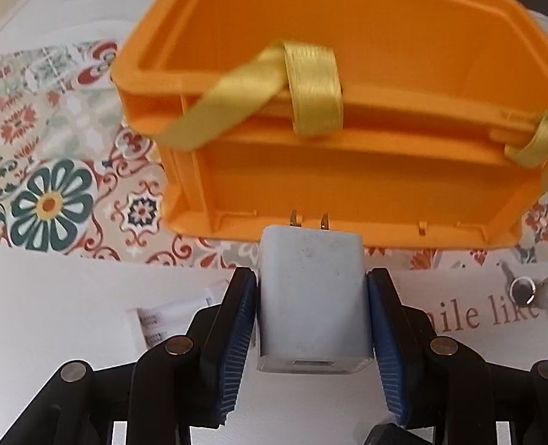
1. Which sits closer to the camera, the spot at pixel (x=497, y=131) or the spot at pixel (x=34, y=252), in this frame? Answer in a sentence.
That would be the spot at pixel (x=497, y=131).
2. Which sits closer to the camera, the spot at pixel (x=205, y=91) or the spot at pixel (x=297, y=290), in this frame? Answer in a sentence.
That would be the spot at pixel (x=297, y=290).
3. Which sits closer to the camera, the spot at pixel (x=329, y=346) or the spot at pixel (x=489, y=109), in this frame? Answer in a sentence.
That would be the spot at pixel (x=329, y=346).
